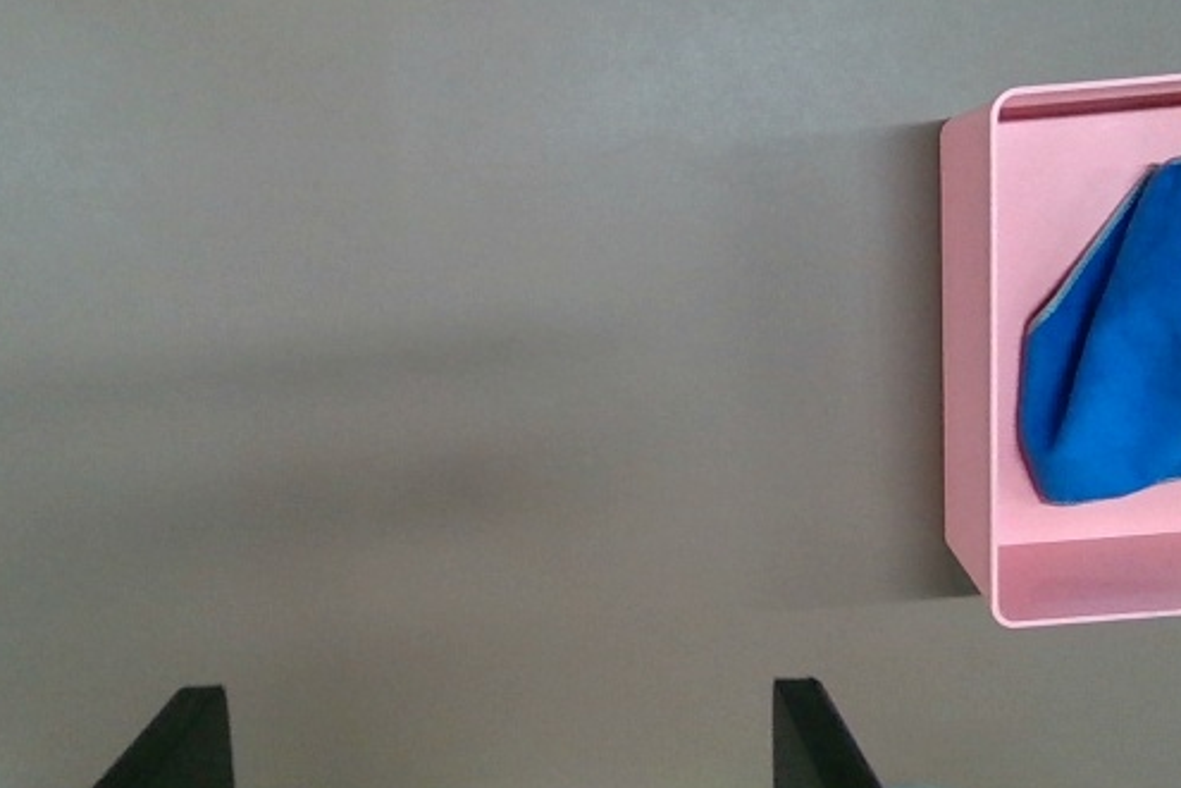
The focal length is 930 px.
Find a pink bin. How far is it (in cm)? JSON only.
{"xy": [1041, 163], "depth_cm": 60.9}
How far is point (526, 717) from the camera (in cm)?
69.2
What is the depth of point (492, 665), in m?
0.685
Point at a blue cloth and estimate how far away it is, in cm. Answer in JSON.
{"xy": [1120, 404], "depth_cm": 60.0}
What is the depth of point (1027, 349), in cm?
62.6
